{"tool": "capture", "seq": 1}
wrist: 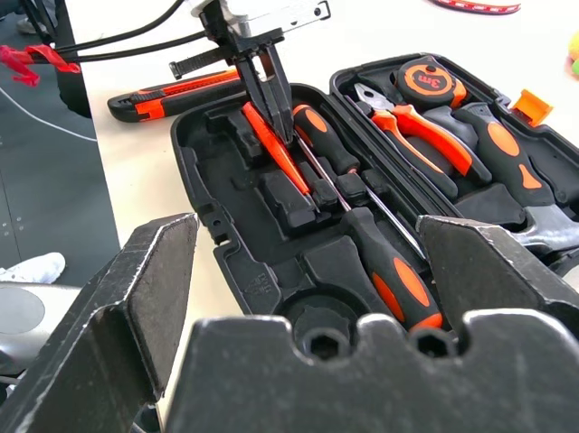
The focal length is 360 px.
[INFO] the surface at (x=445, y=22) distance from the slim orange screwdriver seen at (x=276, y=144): 32 cm
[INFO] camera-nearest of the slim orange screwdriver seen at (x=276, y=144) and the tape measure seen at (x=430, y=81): the slim orange screwdriver
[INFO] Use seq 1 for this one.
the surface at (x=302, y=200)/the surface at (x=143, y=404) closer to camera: the surface at (x=143, y=404)
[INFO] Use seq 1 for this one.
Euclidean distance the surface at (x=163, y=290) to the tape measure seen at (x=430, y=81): 32 cm
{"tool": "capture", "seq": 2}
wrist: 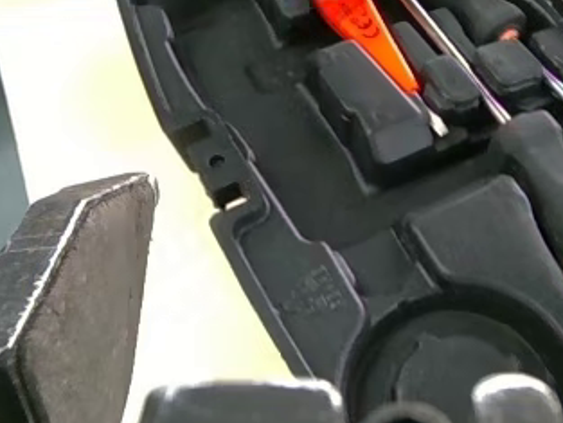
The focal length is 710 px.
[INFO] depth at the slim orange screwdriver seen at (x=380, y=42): 23 cm
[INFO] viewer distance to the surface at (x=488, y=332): 18 cm
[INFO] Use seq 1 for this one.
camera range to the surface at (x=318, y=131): 28 cm
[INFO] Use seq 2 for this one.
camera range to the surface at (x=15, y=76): 27 cm
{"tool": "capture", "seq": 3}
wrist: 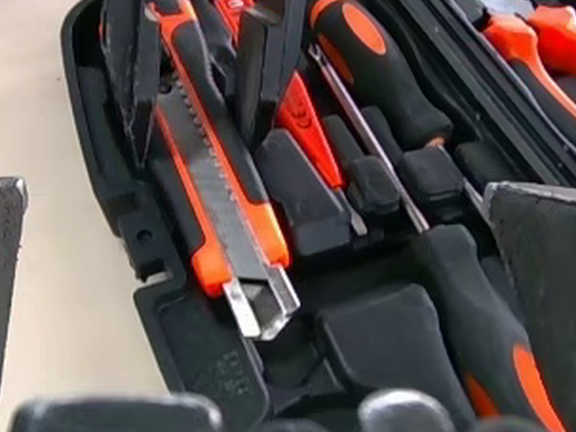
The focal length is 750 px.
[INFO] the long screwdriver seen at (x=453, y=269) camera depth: 23 cm
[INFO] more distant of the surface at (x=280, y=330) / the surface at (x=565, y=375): the surface at (x=280, y=330)
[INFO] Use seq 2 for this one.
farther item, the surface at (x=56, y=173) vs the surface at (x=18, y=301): the surface at (x=56, y=173)
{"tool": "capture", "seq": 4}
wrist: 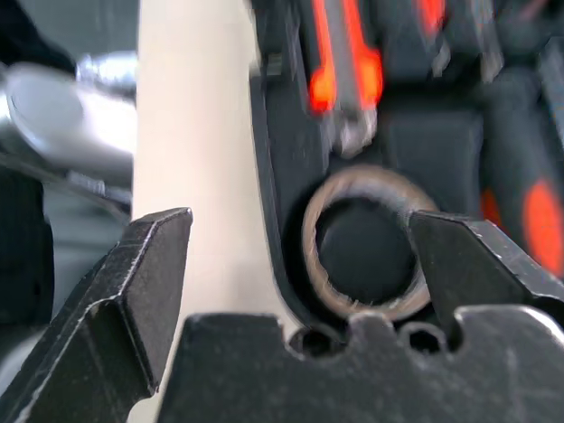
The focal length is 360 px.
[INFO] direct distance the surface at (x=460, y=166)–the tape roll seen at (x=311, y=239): 6 cm
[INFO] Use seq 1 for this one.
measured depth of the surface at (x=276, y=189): 25 cm
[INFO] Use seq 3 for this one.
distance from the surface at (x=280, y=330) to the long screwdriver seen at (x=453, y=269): 6 cm
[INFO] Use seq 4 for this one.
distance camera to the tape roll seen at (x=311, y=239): 11 cm
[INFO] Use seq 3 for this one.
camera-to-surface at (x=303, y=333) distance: 22 cm
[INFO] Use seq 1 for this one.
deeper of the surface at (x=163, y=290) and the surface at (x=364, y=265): the surface at (x=364, y=265)
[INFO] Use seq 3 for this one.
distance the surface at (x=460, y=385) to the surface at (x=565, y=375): 13 cm
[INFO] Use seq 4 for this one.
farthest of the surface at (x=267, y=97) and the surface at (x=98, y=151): the surface at (x=98, y=151)
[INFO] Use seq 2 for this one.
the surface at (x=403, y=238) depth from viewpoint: 19 cm
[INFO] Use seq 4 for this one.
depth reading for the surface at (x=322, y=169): 12 cm
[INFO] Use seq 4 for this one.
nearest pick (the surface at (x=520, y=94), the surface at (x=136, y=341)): the surface at (x=136, y=341)
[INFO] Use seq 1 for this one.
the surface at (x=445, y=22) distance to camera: 43 cm
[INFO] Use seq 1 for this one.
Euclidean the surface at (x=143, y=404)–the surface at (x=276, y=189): 19 cm
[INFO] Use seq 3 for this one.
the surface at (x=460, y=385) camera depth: 21 cm
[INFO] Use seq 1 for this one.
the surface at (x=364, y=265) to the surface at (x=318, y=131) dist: 12 cm
